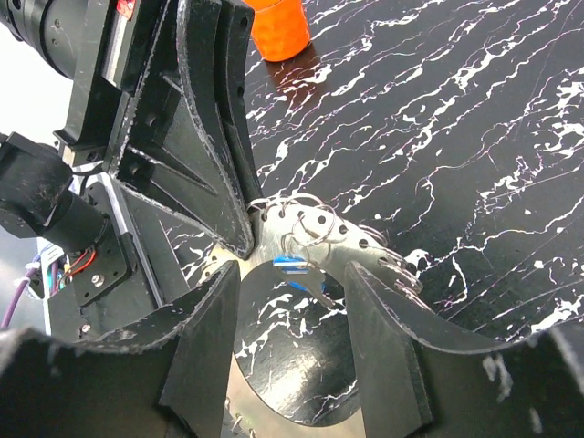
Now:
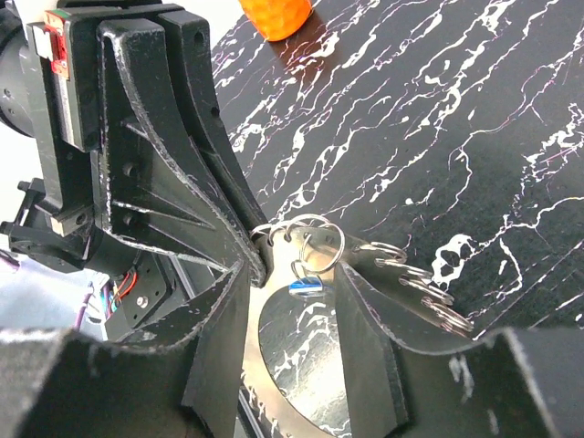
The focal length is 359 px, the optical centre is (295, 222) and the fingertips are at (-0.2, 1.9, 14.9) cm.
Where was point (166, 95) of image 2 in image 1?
[207, 59]
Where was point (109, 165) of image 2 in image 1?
[137, 110]
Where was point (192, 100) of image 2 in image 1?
[226, 73]
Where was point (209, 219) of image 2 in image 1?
[213, 183]
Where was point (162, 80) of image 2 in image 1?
[208, 46]
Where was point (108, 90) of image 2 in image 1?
[159, 40]
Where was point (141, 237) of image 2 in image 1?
[142, 189]
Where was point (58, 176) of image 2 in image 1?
[86, 108]
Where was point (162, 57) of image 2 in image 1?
[213, 26]
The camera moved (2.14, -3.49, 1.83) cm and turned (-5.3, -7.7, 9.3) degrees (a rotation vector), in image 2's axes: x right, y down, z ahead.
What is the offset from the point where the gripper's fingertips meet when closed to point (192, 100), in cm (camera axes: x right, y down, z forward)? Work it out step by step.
Match in image 1: (226, 73)
Lens distortion: small
Corrected for the turn = (226, 73) rotated by (5.3, 7.7, -9.3) degrees = (247, 46)
Disparity in x = 247 − 192 = 55 px
Pixels from centre = 247 − 295 = -48 px
Depth = (focal length × move right − pixels from centre × move ahead) ÷ disparity = (359 × 2.14 − (-48) × 1.83) ÷ 55 = (768.26 − (-87.84)) ÷ 55 = 856.1 ÷ 55 = 15.6 cm
Right of the camera = (x − centre x) × depth ÷ focal length = (192 − 295) × 15.6 ÷ 359 = -4.5 cm
Down from the camera = (y − centre y) × depth ÷ focal length = (100 − 222) × 15.6 ÷ 359 = -5.3 cm
From the fingertips = (right, down, depth) − fingertips = (-4.5, -5.3, 15.6) − (-0.2, 1.9, 14.9) = (-4.3, -7.2, 0.7) cm
Would closing now pinch that exact spot? no
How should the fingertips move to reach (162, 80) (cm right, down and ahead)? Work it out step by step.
Match in image 1: (208, 46)
Lens distortion: small
Corrected for the turn = (208, 46) rotated by (5.3, 7.7, -9.3) degrees = (224, 22)
Disparity in x = 224 − 162 = 62 px
Pixels from centre = 224 − 295 = -71 px
Depth = (focal length × move right − pixels from centre × move ahead) ÷ disparity = (359 × 2.14 − (-71) × 1.83) ÷ 62 = (768.26 − (-129.93)) ÷ 62 = 898.19 ÷ 62 = 14.5 cm
Right of the camera = (x − centre x) × depth ÷ focal length = (162 − 295) × 14.5 ÷ 359 = -5.4 cm
Down from the camera = (y − centre y) × depth ÷ focal length = (80 − 222) × 14.5 ÷ 359 = -5.7 cm
From the fingertips = (right, down, depth) − fingertips = (-5.4, -5.7, 14.5) − (-0.2, 1.9, 14.9) = (-5.2, -7.6, -0.4) cm
Would closing now pinch that exact spot? no
